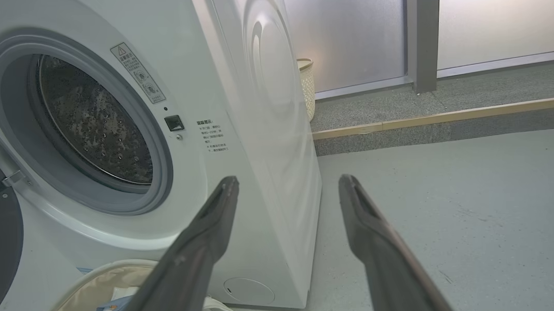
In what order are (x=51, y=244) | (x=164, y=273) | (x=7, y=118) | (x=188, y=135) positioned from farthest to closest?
1. (x=51, y=244)
2. (x=7, y=118)
3. (x=188, y=135)
4. (x=164, y=273)

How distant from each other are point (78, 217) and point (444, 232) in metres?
0.81

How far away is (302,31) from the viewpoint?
1.08 m

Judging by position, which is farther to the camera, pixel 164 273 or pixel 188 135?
pixel 188 135

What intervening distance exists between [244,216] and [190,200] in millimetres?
98

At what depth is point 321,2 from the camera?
100.9 cm

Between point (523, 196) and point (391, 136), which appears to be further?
point (391, 136)

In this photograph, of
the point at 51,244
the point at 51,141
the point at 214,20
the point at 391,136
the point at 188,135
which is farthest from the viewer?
the point at 391,136

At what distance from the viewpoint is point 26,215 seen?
0.54 metres

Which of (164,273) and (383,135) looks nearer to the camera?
(164,273)

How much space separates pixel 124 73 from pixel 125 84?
0.01 meters

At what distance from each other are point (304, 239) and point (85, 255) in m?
0.49

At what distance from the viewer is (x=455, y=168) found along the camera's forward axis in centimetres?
75.1

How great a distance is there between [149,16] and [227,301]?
1.809 feet

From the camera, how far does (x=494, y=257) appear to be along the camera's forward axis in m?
0.51

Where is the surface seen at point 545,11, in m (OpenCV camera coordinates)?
(0.996, -0.533, 0.831)

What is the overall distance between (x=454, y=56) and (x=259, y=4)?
0.96 meters

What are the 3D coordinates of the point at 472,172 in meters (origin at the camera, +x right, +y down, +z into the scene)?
(0.571, 0.052, 0.716)

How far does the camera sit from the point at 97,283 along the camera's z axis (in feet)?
1.75

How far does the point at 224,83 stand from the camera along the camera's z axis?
0.29 m

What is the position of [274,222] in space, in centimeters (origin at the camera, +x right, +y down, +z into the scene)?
(-0.4, 10.2, 39.7)

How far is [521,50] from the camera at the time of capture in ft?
3.03

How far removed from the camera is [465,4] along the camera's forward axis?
34.93 inches
